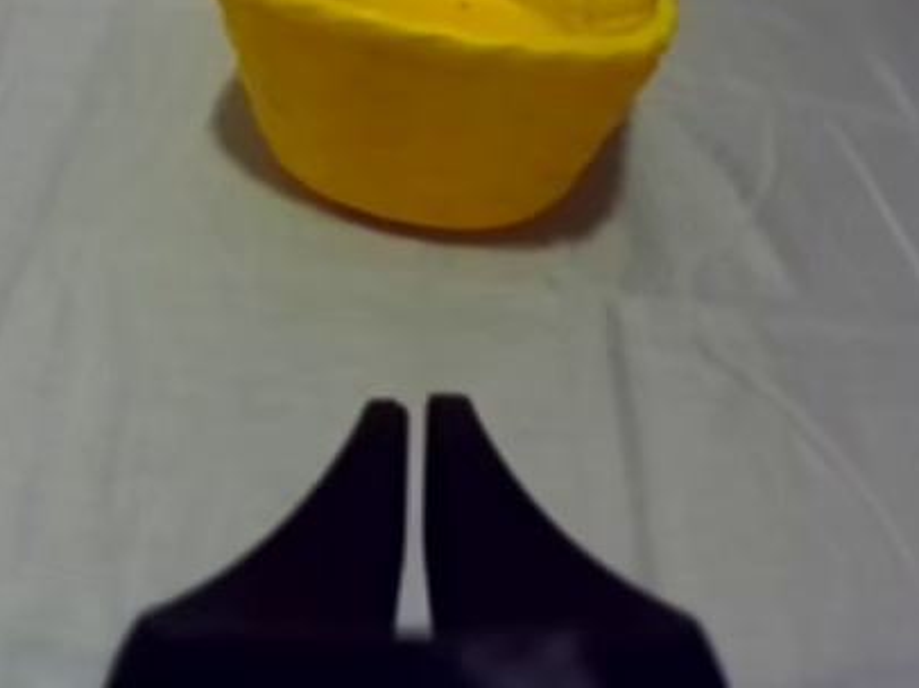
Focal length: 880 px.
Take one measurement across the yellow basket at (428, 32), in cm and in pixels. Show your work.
Actual size ≈ 15.6 cm
Opposite edges: (229, 32), (671, 32)
Size in pixels = 671 − 229 = 442 px
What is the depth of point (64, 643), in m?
0.22
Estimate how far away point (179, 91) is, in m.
0.39
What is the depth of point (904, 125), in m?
0.47
